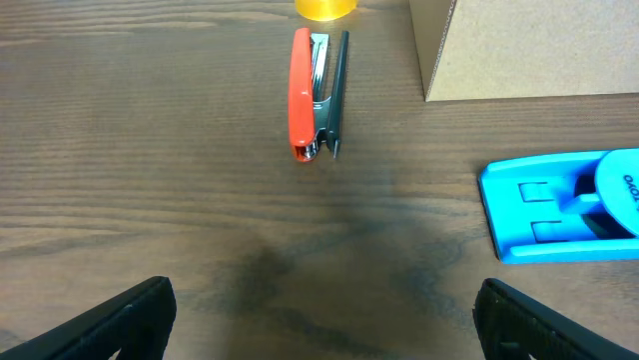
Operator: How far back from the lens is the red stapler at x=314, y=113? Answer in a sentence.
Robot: The picture puts the red stapler at x=314, y=113 at a depth of 7.8 in.
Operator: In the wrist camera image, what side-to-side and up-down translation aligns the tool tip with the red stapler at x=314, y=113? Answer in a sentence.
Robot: Aligning the claw with the red stapler at x=314, y=113 in the tool frame takes 0.2 in left and 0.9 in up.
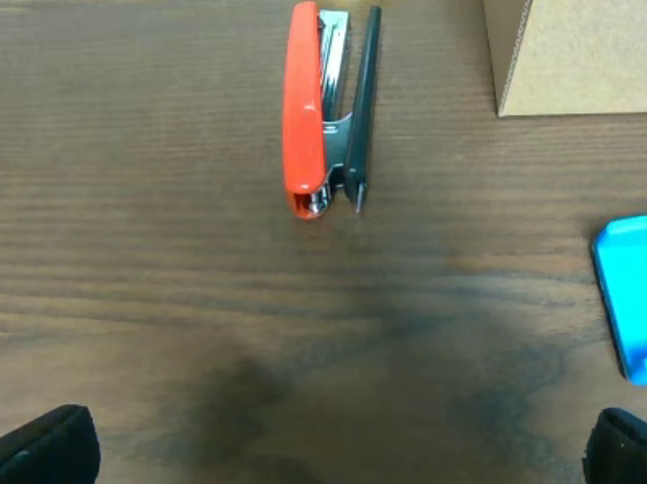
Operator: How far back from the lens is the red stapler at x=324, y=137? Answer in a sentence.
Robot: The picture puts the red stapler at x=324, y=137 at a depth of 7.9 in.
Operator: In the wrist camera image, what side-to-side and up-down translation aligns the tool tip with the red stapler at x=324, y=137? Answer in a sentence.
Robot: Aligning the claw with the red stapler at x=324, y=137 in the tool frame takes 0.2 in left and 0.9 in up.
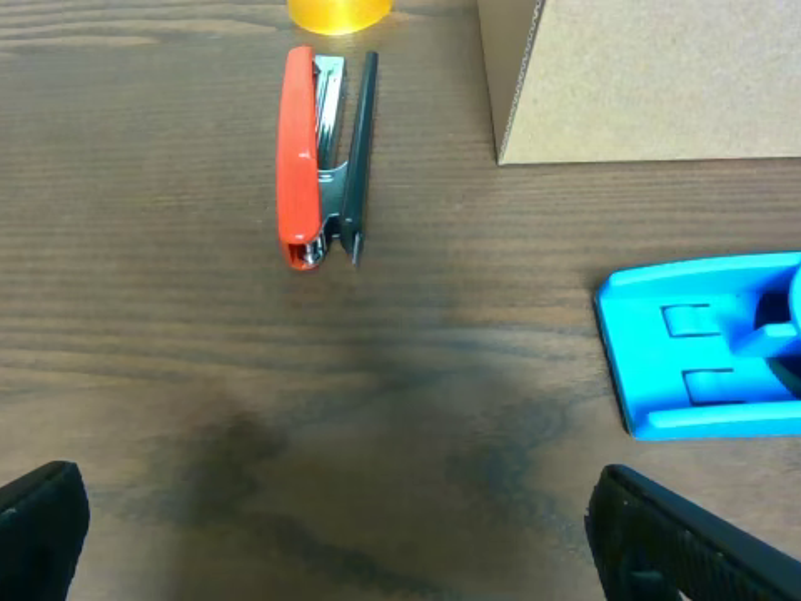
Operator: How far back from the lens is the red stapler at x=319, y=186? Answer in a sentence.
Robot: The picture puts the red stapler at x=319, y=186 at a depth of 7.9 in.
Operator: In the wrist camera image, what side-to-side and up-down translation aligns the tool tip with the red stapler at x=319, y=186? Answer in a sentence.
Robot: Aligning the claw with the red stapler at x=319, y=186 in the tool frame takes 0.2 in left and 0.9 in up.
